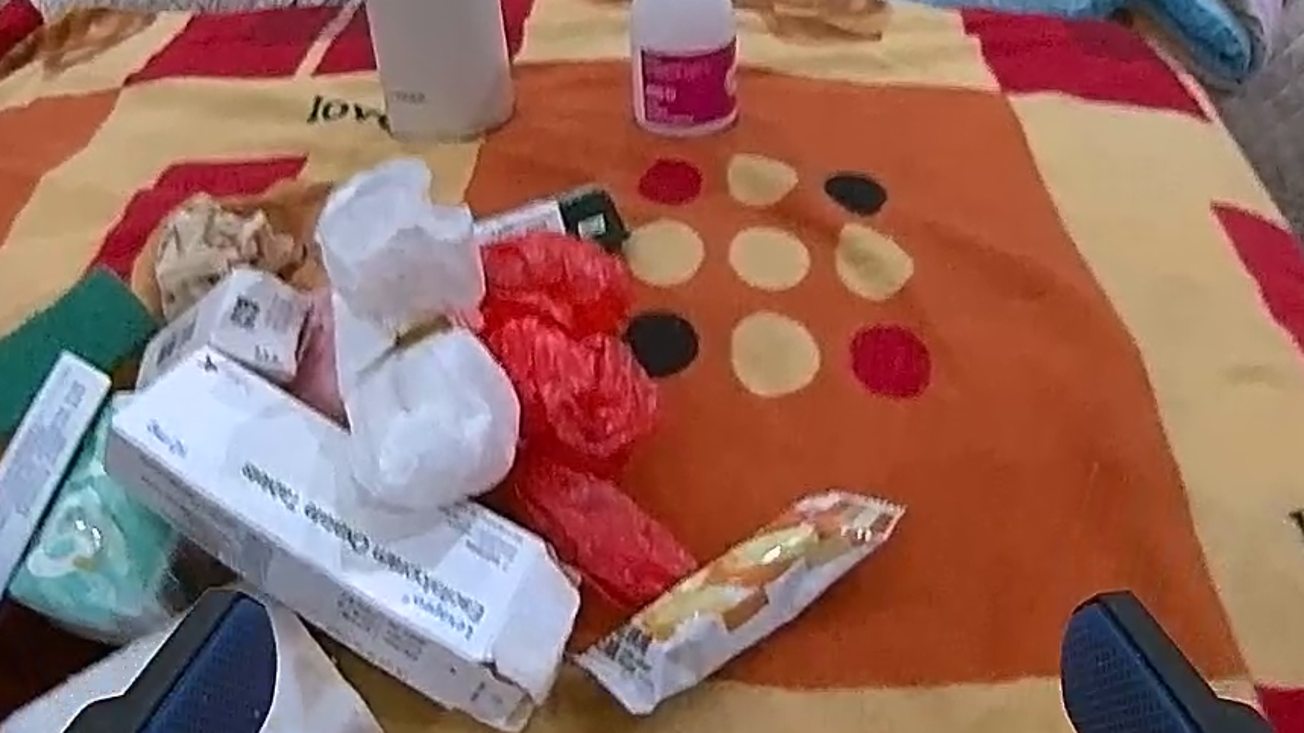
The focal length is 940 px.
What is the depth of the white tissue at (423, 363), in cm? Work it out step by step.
Physical size: about 8.4 cm
Opposite edges: (393, 162), (444, 504)
Size in the image = sqrt((444 - 393)^2 + (504 - 162)^2) = 346 px
Depth = focal length * physical size / size in the image = 940 * 8.4 / 346 = 22.8 cm
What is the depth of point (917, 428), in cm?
28.0
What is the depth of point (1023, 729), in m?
0.198
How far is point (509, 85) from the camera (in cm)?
44.7
